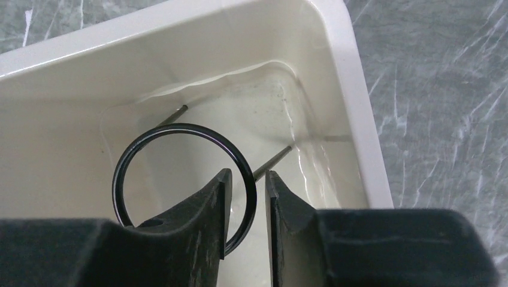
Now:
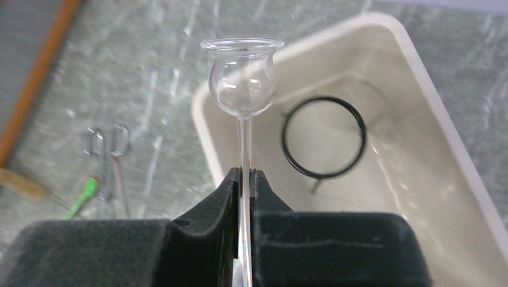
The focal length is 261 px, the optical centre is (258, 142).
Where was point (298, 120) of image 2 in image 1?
[208, 118]
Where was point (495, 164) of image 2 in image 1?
[451, 207]
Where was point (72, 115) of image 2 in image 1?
out of view
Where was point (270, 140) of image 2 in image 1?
[164, 141]
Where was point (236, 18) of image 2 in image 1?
out of view
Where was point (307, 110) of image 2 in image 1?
[220, 106]
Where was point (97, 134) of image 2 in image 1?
out of view
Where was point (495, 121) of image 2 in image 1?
[467, 152]
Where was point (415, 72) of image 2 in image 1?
[348, 116]
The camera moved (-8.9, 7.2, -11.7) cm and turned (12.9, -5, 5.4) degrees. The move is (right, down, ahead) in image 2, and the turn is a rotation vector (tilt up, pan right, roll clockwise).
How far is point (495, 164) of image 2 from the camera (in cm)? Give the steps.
Same point in image 1: (451, 207)
Lens distortion: small
Corrected for the turn = (451, 207) rotated by (-12.9, 5, -5.4) degrees = (517, 259)
Disparity in y = 259 - 164 = 95 px
Pixels from centre = 259 - 142 = 117 px
Depth = (focal length × move down - pixels from centre × move ahead) / disparity = (261 × 7.2 - 117 × (-11.7)) / 95 = (1879.2 - (-1368.9)) / 95 = 3248.1 / 95 = 34.2 cm
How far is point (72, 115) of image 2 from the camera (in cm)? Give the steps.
Same point in image 1: out of view, so can't triangulate
Depth by eye ≈ 45.2 cm
